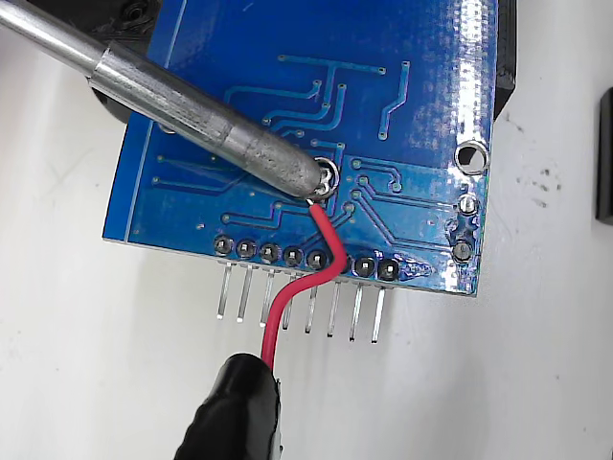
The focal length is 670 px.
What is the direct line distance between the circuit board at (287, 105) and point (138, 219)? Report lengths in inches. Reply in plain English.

Going straight from the circuit board at (287, 105) to point (138, 219) covers 1.7 in.

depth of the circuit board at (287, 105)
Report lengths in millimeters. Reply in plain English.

Seen from the camera, the circuit board at (287, 105) lies at a depth of 155 mm.

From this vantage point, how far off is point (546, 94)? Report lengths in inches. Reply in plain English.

From the lens, point (546, 94) is about 9.4 in away.

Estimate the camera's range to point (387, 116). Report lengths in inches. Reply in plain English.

The z-distance from the camera to point (387, 116) is 6.1 in.

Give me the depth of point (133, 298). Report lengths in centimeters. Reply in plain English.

In camera coordinates, point (133, 298) has a depth of 22.9 cm.

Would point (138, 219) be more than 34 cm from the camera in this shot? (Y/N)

N

